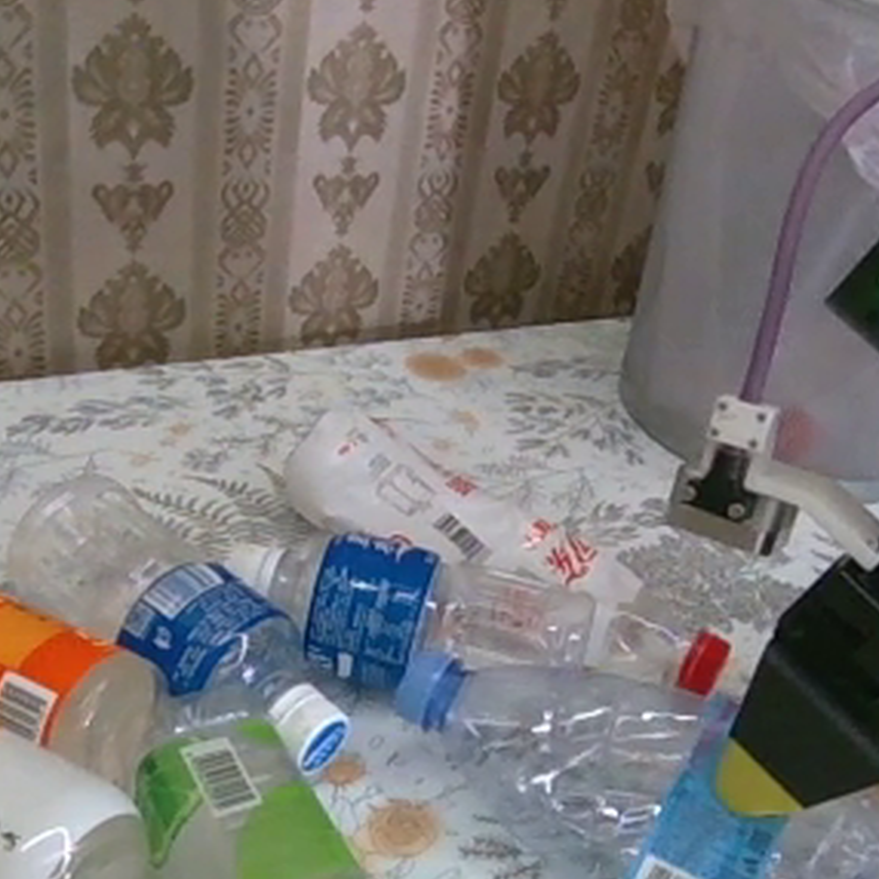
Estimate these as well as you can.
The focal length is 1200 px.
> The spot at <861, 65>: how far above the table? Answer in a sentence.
Its height is 251 mm.
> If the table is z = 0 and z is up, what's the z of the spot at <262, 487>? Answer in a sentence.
It's 0 mm up.
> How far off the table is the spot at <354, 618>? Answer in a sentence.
Its height is 47 mm.
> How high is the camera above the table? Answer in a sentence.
It's 357 mm up.
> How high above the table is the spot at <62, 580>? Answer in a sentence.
It's 35 mm up.
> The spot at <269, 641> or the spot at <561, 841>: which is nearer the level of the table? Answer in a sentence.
The spot at <561, 841> is lower.
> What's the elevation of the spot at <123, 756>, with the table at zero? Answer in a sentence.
It's 43 mm up.
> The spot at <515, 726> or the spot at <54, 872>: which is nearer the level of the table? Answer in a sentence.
The spot at <515, 726> is lower.
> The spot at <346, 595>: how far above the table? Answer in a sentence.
Its height is 54 mm.
